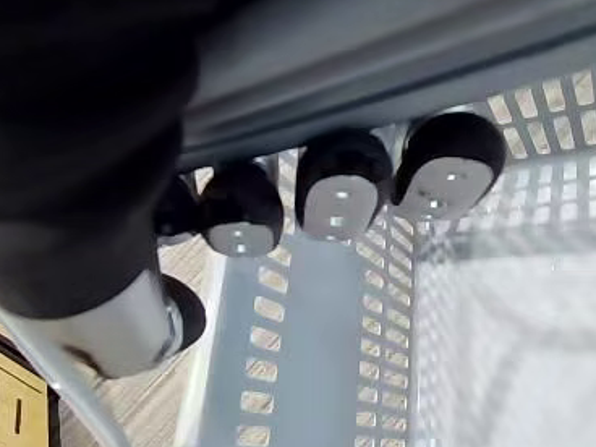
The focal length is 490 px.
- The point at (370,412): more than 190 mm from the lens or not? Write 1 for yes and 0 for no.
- 1
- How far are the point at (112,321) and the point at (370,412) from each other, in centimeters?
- 20.9 cm.
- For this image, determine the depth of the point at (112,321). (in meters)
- 0.080 m.
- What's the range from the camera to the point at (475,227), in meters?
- 0.325 m.
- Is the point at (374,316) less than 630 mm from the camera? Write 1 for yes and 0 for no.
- 1
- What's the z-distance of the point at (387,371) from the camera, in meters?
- 0.283 m.
